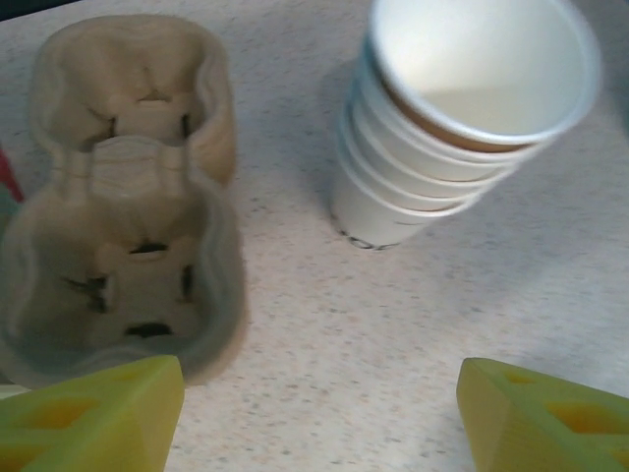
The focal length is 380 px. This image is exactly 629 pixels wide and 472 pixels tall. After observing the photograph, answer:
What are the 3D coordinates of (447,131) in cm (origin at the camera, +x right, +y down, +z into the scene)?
(4.6, -3.6, 13.3)

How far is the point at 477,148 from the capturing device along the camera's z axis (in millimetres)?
138

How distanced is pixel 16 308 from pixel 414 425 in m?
0.242

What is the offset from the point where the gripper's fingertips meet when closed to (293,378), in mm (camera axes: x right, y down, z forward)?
(-16, 64, 171)

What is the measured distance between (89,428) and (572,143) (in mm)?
430

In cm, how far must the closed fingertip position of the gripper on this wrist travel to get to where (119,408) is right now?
4.4

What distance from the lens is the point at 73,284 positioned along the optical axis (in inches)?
7.45

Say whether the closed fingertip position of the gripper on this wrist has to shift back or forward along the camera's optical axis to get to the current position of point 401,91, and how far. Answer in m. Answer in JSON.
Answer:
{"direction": "forward", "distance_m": 0.037}

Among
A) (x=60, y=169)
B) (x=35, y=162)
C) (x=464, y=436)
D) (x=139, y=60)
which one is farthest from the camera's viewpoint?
(x=35, y=162)

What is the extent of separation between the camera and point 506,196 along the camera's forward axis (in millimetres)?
333

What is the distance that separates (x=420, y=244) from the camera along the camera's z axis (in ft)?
1.013

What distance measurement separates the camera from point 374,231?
240 millimetres

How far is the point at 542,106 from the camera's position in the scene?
5.77 inches

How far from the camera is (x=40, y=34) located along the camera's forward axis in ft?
1.098

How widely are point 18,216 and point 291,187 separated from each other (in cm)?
18.4

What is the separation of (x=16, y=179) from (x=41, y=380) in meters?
0.208

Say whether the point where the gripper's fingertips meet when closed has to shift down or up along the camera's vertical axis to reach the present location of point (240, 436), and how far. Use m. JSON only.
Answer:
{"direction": "down", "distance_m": 0.097}

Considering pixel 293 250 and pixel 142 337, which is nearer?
pixel 142 337

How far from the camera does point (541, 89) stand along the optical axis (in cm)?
15.0

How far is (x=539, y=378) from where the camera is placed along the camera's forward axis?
7.7cm

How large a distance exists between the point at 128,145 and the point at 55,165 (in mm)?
36

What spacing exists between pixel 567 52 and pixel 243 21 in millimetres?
306

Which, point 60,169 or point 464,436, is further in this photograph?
point 464,436

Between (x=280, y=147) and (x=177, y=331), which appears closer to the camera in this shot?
(x=177, y=331)

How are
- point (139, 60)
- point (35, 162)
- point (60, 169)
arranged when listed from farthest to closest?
point (35, 162) > point (139, 60) > point (60, 169)

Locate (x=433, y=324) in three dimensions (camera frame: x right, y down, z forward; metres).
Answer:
(0.090, 0.067, 0.288)

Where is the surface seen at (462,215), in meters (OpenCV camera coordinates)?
(0.125, -0.017, 0.322)
